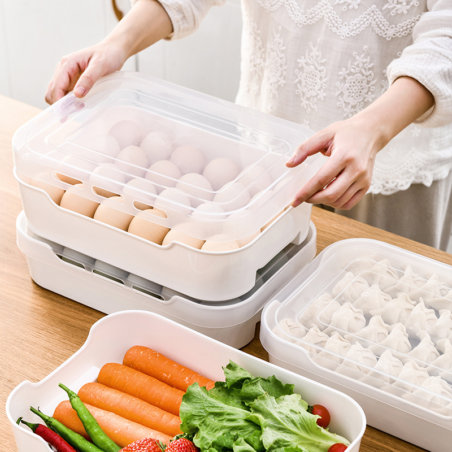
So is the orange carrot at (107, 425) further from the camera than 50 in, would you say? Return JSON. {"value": false}
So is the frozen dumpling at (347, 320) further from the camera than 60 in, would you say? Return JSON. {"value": false}
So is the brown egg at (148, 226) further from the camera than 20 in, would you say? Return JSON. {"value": true}
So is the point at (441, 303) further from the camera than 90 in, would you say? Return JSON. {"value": false}
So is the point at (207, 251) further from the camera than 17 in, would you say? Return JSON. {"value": true}
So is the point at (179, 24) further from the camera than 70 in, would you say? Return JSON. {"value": false}
